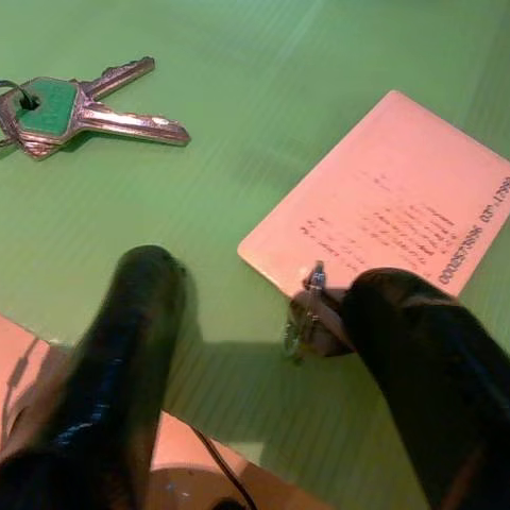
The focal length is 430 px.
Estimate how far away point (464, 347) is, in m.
0.069
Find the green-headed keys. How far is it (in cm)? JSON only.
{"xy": [56, 103], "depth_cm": 13.0}
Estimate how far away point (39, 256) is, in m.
0.118
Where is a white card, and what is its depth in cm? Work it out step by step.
Position in the image: (386, 207)
Edges: (310, 172), (471, 275)
Size in pixels = sqrt((471 - 310)^2 + (275 - 172)^2) = 191 px
True size: about 5.3 cm
Depth = focal length * true size / size in pixels = 430 * 5.3 / 191 = 11.9 cm
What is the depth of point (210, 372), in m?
0.107
